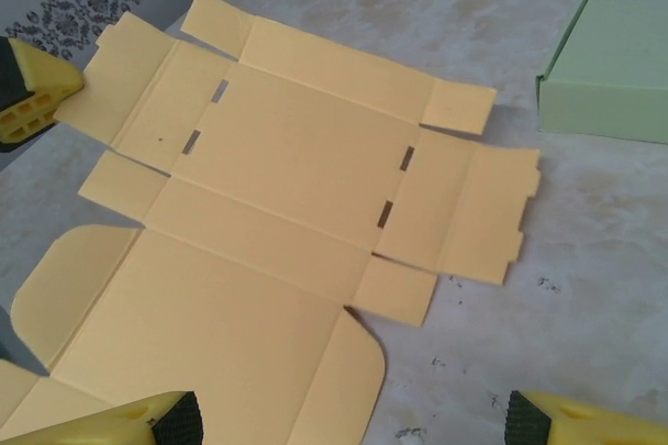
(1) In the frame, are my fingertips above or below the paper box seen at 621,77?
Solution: Below
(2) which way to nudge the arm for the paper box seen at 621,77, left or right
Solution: Right
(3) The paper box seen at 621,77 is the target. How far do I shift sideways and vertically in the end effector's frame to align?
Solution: 16.7 cm right, 5.3 cm up
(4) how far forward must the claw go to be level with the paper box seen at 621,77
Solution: 21.6 cm
